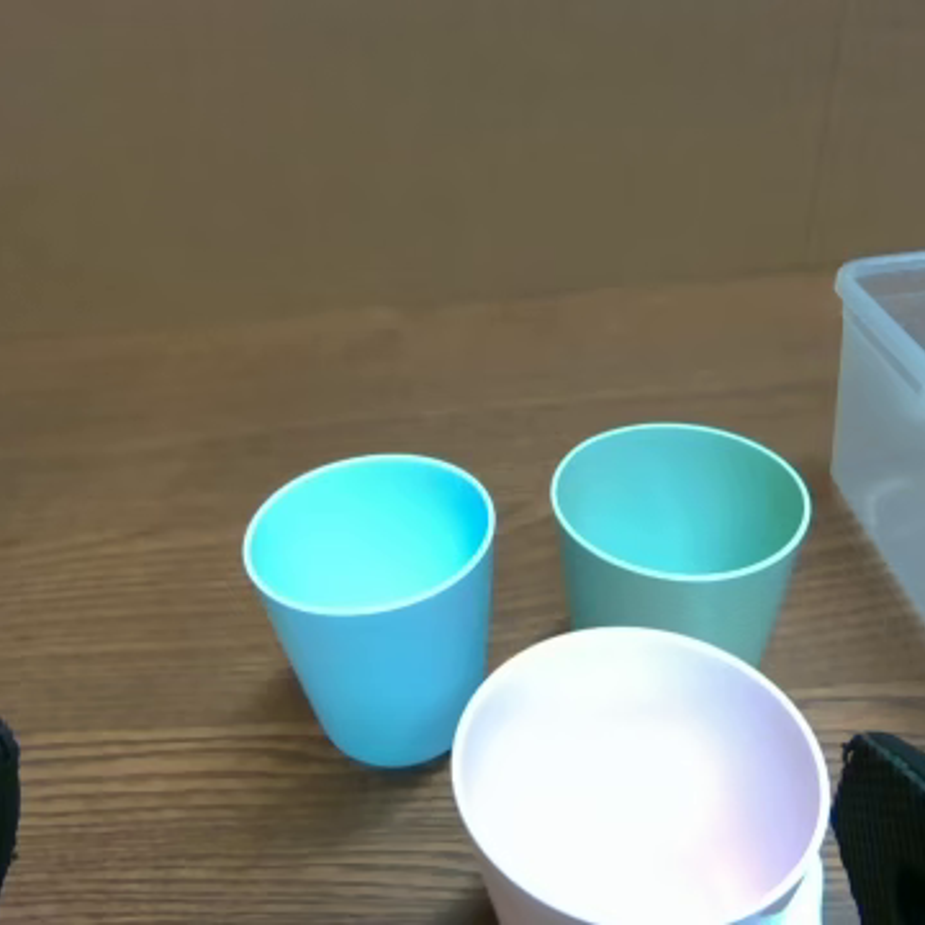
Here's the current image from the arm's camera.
Question: Does the blue cup at (371, 535) come in narrower than 10 centimeters? Answer in JSON.
Answer: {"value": true}

Question: If the robot picked up the pink cup at (641, 766), which way would it have to carry it in the image to reach the blue cup at (371, 535), down or up? Answer in JSON.
Answer: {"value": "up"}

Question: which direction does the blue cup at (371, 535) need to be dragged to reach the pink cup at (641, 766), right or left? Answer in JSON.
Answer: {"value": "right"}

Question: right or left: to end up in the horizontal centre of the frame, which way does the green cup at (679, 502) move? Answer in JSON.
Answer: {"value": "left"}

Question: Is the green cup at (679, 502) located up or down from the pink cup at (641, 766), as seen in the picture? Answer in JSON.
Answer: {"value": "up"}

